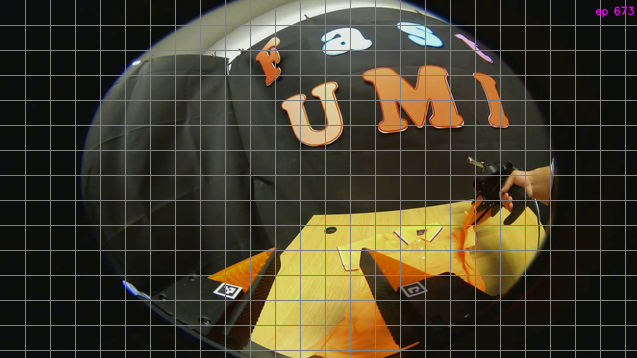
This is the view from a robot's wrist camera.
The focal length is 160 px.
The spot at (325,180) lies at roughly 30.6 inches from the camera.
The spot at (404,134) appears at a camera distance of 22.0 inches.
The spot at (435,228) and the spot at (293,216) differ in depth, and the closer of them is the spot at (435,228).
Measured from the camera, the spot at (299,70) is 24.8 inches away.
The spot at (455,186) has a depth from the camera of 21.2 inches.
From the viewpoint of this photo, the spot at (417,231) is 19.3 inches away.
